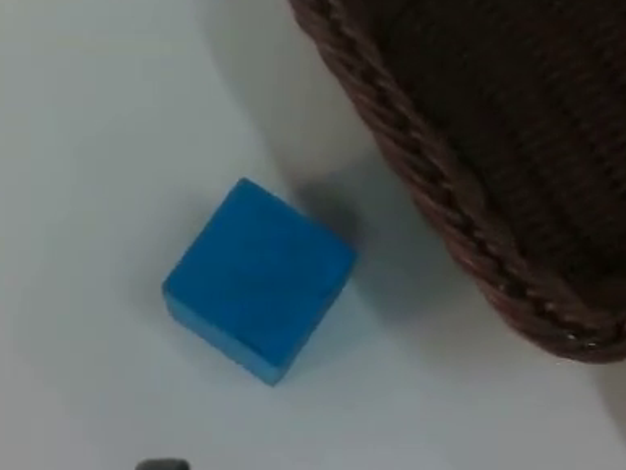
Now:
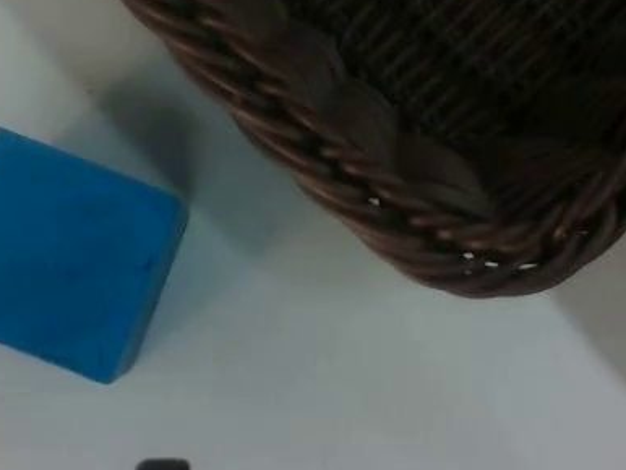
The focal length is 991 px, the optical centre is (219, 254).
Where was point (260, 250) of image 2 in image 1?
[392, 322]
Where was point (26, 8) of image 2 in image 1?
[261, 118]
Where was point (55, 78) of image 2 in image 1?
[270, 169]
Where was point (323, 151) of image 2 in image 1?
[475, 233]
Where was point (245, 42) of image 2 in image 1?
[435, 154]
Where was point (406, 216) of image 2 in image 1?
[524, 288]
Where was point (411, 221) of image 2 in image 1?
[527, 292]
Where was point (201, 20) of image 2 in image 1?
[408, 133]
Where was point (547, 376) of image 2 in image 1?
[593, 468]
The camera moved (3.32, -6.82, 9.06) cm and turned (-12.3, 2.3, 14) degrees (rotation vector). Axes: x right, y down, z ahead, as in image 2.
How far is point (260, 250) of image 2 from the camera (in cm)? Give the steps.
Same point in image 1: (392, 322)
Lens distortion: small
With the camera's turn undone = (392, 322) rotated by (12.3, -2.3, -14) degrees = (339, 71)
Shift in y = 71 - 250 = -179 px
Pixels from centre = 71 - 254 = -183 px
Depth = (focal length × move down - pixels from centre × move ahead) / shift = (991 × (-6.82) - (-183) × 9.06) / (-179) = (-6758.62 - (-1657.98)) / (-179) = -5100.64 / (-179) = 28.5 cm
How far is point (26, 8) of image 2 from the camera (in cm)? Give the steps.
Same point in image 1: (261, 118)
Lens distortion: small
With the camera's turn undone = (261, 118) rotated by (12.3, -2.3, -14) degrees = (160, -108)
Shift in x = 160 - 26 = 134 px
Pixels from centre = 160 - 219 = -59 px
Depth = (focal length × move right - pixels from centre × move ahead) / shift = (991 × 3.32 - (-59) × 9.06) / 134 = (3290.12 - (-534.54)) / 134 = 3824.66 / 134 = 28.5 cm
